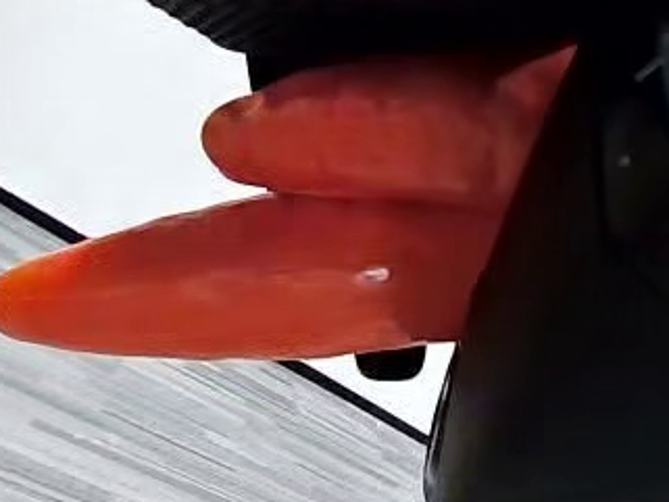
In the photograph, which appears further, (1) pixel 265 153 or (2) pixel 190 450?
(2) pixel 190 450

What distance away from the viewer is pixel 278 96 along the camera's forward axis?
0.102 meters

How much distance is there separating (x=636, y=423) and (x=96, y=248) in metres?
0.101

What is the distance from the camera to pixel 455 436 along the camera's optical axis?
87 millimetres

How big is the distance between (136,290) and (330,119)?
1.89 inches

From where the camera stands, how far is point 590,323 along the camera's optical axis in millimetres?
65

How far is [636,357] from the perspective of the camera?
6.5cm

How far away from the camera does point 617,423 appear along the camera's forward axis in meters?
0.071

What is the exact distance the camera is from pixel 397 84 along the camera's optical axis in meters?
0.093

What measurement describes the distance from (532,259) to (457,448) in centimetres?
3.3

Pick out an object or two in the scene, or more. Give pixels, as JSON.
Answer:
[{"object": "carrot roots", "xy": [234, 269]}]

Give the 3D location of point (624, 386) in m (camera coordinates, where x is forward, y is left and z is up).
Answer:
(0.067, -0.032, -0.015)

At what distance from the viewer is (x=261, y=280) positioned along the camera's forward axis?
11.1 centimetres

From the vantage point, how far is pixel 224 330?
116 mm

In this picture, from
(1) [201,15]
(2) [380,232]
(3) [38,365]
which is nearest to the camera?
(1) [201,15]

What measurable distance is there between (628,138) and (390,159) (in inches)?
1.78

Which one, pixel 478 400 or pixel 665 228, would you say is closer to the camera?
pixel 665 228

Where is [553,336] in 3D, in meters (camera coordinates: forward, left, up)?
(0.068, -0.025, -0.010)
